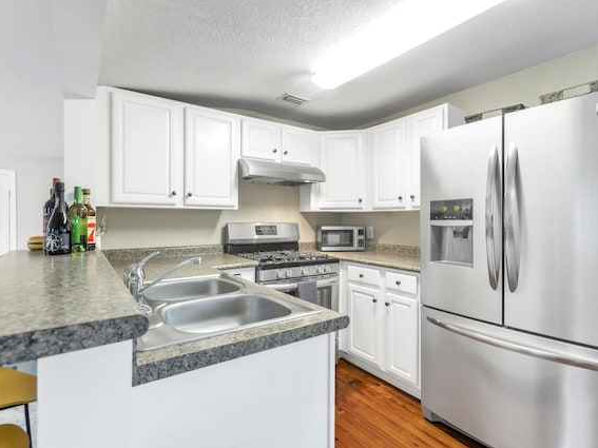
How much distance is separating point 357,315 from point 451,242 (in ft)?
3.42

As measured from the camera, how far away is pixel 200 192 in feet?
8.09

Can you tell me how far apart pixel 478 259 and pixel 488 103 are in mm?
1384

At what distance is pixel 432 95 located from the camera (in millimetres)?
2654

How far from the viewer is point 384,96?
8.68ft

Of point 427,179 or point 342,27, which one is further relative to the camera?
point 427,179

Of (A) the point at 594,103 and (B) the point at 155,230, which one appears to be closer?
(A) the point at 594,103

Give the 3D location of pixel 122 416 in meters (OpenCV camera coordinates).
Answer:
(-0.31, 0.34, 0.53)

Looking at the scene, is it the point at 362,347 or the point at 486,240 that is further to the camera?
the point at 362,347

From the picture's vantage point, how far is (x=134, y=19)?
5.14 feet

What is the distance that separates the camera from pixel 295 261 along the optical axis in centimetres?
250

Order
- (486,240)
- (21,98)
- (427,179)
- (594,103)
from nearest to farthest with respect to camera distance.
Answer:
1. (594,103)
2. (486,240)
3. (427,179)
4. (21,98)

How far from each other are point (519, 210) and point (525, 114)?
468mm

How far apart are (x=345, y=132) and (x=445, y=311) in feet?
6.16

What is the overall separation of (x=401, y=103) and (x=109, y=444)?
3.00 m

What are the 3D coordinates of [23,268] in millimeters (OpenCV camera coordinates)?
(-905, 146, 975)

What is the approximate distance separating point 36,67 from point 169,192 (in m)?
1.15

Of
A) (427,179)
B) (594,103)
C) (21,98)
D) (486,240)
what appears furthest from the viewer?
(21,98)

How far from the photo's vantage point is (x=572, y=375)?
4.66ft

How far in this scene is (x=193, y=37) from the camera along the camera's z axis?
1.74 metres

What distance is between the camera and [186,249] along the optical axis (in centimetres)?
265

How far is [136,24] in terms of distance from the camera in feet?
5.28

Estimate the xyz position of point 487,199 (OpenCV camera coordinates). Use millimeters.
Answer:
(984, -127, 1680)
